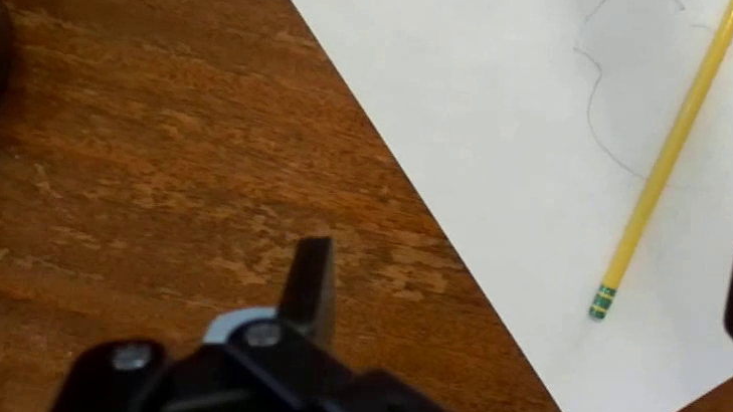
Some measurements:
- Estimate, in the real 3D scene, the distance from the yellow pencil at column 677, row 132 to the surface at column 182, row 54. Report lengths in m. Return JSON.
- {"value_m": 0.228}
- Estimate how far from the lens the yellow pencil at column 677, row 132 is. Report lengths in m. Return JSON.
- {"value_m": 0.327}
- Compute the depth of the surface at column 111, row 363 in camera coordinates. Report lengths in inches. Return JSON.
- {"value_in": 4.2}
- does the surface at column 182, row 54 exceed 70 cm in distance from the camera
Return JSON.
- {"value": false}
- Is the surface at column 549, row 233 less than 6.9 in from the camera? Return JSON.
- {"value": false}
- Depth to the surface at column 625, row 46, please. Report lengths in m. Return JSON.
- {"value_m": 0.327}
